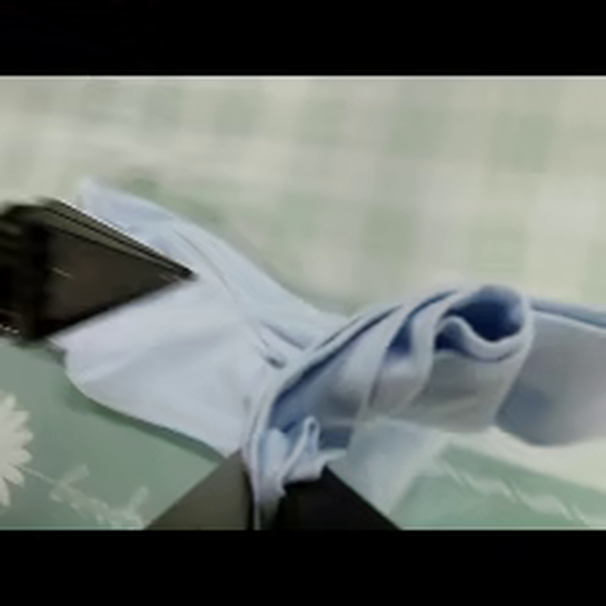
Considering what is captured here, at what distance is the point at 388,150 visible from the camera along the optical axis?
1.553 ft

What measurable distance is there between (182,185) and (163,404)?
19.4cm

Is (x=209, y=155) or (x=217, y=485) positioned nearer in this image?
(x=217, y=485)

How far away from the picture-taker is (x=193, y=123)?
54.8cm

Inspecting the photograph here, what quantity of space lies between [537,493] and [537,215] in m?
0.187

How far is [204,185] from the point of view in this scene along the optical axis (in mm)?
535

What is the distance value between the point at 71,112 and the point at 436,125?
0.352 m

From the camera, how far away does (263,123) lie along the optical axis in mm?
519

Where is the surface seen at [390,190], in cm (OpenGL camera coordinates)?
(9.7, 11.1, -46.8)

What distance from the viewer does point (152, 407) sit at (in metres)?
0.495

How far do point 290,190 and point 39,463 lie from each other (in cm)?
31.5

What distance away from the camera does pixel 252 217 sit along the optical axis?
1.677 feet

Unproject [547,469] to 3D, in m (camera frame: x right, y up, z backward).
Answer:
(0.182, -0.084, -0.397)

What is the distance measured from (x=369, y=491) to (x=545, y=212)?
0.225 metres

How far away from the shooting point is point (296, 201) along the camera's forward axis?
0.498 m

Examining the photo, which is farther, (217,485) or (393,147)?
(393,147)

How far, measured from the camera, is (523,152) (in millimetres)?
435

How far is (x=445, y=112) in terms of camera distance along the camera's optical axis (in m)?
0.460

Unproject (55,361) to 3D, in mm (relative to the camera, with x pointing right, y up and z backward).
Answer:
(-183, -21, -547)

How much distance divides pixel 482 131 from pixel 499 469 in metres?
0.239

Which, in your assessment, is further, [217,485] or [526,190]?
[526,190]
